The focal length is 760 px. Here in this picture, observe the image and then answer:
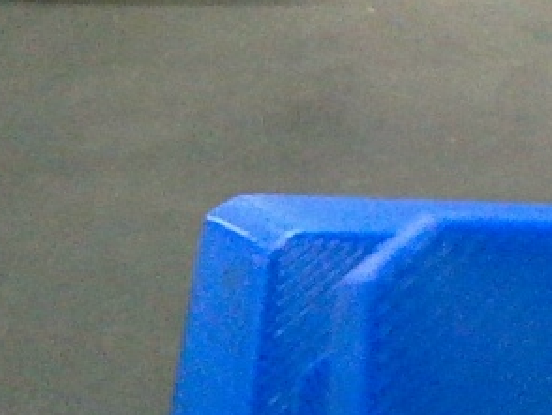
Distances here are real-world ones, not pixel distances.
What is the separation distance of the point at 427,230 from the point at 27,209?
1.772 feet

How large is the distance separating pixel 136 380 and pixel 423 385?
0.362 meters

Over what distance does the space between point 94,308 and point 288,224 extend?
1.300 feet

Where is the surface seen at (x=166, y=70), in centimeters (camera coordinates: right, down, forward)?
(-11.3, -14.5, 83.1)

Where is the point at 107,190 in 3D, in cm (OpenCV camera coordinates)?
(-12.6, -1.3, 60.5)

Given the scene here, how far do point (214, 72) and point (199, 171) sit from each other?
0.749ft

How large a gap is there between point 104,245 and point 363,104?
315 millimetres

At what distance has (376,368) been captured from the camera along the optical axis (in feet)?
0.237

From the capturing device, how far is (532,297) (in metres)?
0.079

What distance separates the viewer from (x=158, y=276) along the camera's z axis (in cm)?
50.0

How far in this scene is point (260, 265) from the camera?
94 mm

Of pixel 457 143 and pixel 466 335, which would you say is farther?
pixel 457 143

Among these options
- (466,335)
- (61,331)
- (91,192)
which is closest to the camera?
(466,335)

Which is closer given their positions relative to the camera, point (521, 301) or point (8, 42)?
point (521, 301)

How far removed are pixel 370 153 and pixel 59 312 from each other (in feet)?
0.963

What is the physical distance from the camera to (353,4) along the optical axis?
1049mm

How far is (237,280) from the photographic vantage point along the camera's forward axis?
97 mm

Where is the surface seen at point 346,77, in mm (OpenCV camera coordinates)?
(76, -137, 807)

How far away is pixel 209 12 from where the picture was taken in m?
1.010

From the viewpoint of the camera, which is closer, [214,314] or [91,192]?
[214,314]

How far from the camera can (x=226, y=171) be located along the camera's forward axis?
0.624 metres

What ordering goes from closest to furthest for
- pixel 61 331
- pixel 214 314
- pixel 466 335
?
pixel 466 335
pixel 214 314
pixel 61 331

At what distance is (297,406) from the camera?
3.19 inches
